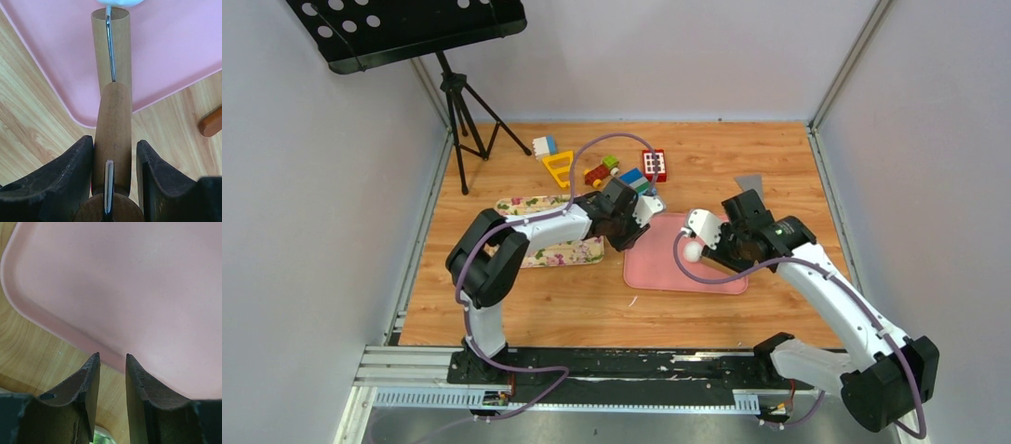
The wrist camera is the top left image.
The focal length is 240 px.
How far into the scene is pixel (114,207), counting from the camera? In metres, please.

Close to 0.088 metres.

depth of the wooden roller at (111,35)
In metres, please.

0.169 metres or so.

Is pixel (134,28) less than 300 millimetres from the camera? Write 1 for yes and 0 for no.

1

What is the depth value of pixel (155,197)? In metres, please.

About 0.071 metres.

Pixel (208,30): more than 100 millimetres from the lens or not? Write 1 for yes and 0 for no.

1

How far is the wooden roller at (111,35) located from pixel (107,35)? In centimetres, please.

That's roughly 0.3 centimetres.

